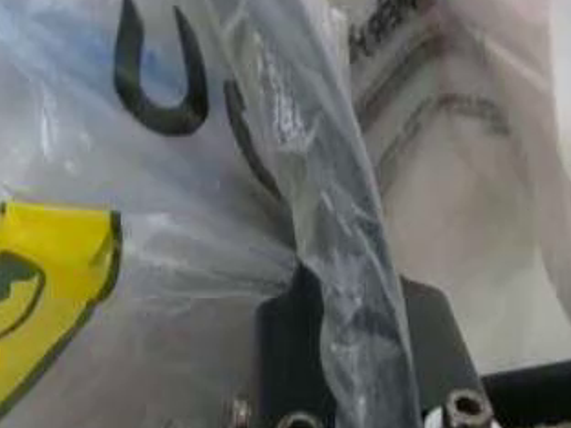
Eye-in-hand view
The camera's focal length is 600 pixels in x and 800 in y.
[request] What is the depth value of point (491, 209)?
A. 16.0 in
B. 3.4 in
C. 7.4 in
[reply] A
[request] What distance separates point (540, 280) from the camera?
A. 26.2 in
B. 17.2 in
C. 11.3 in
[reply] B
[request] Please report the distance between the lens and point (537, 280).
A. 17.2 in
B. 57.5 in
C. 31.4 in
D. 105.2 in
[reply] A
